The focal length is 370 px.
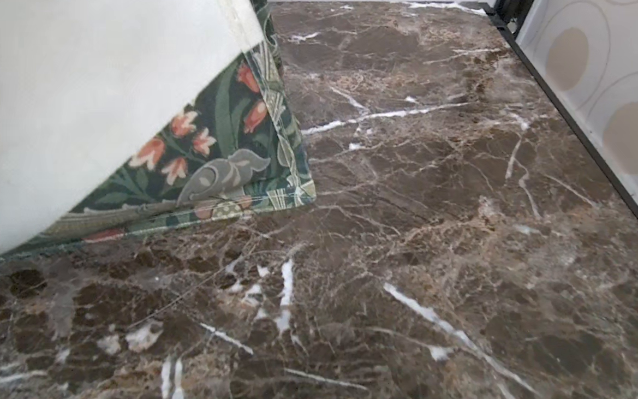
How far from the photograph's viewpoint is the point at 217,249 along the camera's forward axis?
20.7 centimetres

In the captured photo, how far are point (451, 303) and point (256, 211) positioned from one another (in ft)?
0.397

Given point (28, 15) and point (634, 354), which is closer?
point (28, 15)

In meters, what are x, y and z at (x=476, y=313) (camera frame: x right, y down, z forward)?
(0.085, 0.057, 0.190)

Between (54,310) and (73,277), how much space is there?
0.017 m

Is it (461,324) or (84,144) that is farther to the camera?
(461,324)

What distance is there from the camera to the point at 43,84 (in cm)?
11.6

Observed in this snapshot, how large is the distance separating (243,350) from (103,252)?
95mm

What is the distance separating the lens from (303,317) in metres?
0.185

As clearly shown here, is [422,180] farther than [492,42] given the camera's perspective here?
No

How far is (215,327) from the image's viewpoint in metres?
0.181

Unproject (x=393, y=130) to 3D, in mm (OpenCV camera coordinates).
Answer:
(56, -46, 273)

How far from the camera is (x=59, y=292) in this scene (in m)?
0.188

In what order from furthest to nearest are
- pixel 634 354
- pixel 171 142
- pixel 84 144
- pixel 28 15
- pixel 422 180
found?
1. pixel 422 180
2. pixel 634 354
3. pixel 171 142
4. pixel 84 144
5. pixel 28 15

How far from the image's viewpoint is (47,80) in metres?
0.116

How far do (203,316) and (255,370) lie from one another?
0.037m

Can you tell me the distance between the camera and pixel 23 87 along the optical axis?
0.370ft

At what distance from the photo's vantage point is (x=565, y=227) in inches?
8.95

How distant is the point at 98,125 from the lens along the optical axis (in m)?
0.131

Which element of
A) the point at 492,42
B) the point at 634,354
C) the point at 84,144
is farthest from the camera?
the point at 492,42

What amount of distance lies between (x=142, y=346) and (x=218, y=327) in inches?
1.38

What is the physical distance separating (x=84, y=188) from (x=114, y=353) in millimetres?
80

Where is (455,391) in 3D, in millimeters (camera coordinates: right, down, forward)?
(65, 85, 167)
